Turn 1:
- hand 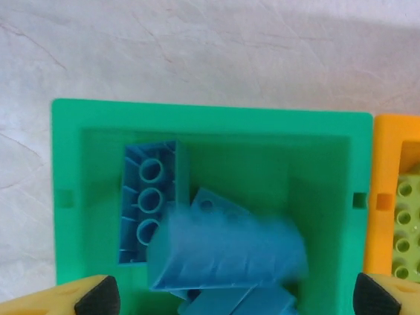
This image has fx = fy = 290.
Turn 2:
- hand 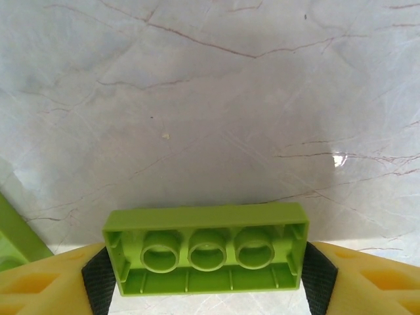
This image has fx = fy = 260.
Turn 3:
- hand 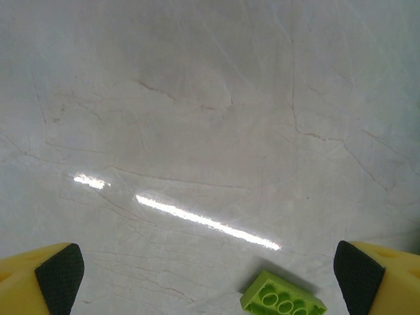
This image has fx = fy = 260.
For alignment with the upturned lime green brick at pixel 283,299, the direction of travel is right.
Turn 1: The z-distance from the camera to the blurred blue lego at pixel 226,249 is 0.137 meters.
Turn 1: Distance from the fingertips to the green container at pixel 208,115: 0.066 meters.
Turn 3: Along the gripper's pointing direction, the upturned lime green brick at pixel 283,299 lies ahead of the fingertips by 0.058 meters.
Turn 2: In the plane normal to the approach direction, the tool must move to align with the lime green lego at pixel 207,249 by 0.001 meters to the left and 0.004 meters up.
